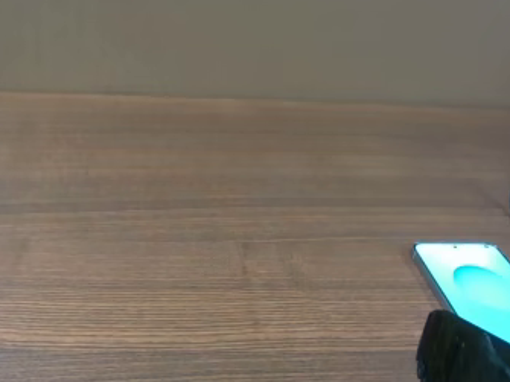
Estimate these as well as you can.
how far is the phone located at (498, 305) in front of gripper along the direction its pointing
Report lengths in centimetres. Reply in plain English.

About 19.0 cm, forward only.

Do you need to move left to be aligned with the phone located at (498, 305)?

no

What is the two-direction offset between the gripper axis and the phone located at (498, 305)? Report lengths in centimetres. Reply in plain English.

It's 21.6 cm to the right and 16.6 cm down in the gripper's frame.

